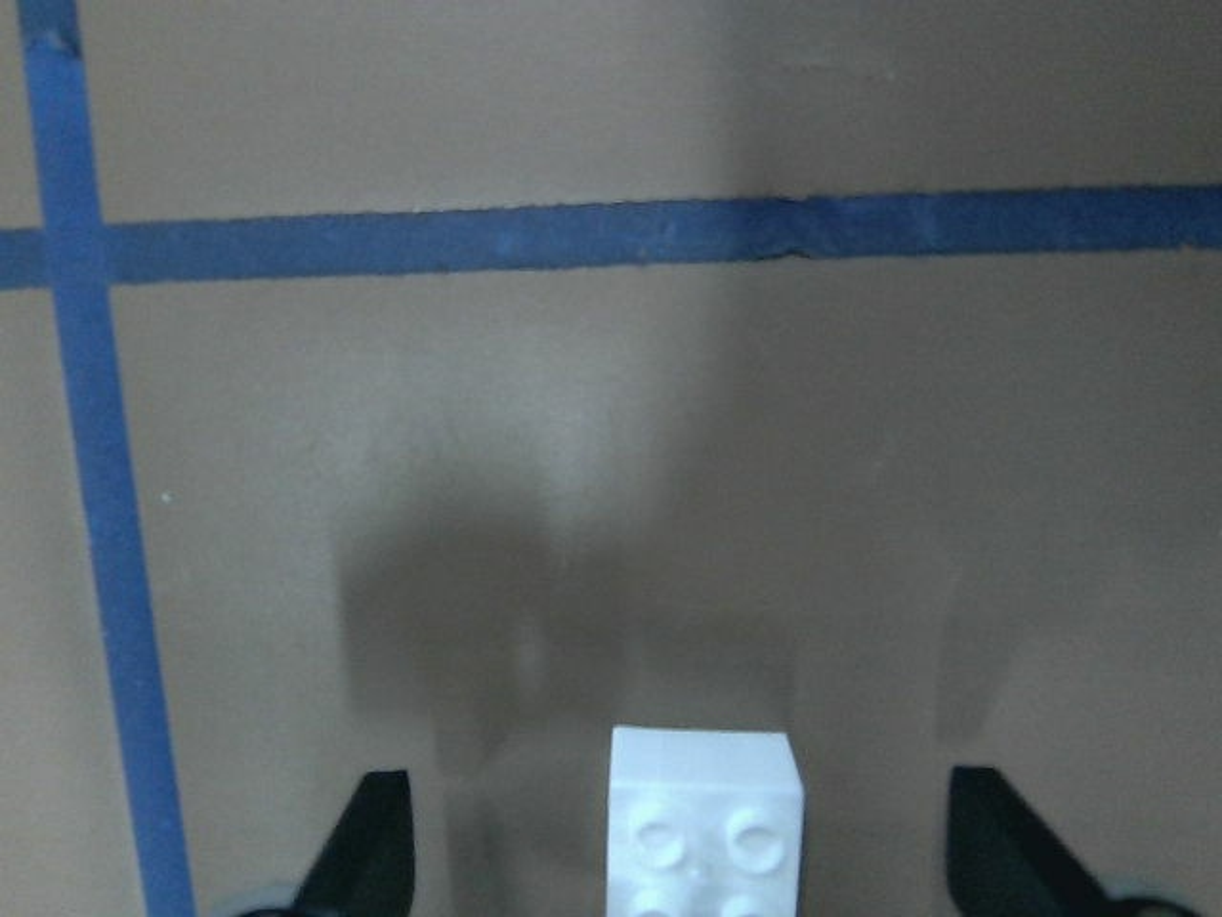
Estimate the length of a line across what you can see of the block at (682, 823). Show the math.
Real span ≈ 3.1 cm
Edge pixels: (608, 821), (803, 828)
Apparent span = √((803 − 608)² + (828 − 821)²) = 195 px
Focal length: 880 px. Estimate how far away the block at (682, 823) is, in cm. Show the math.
Depth = focal length × real span ÷ apparent span = 880 × 3.1 ÷ 195 = 14.0 cm
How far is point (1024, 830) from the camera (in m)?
0.123
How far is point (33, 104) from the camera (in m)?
0.143
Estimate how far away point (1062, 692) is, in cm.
15.7
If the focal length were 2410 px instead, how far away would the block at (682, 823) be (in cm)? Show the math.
Depth = focal length × real span ÷ apparent span = 2410 × 3.1 ÷ 195 = 38.3 cm
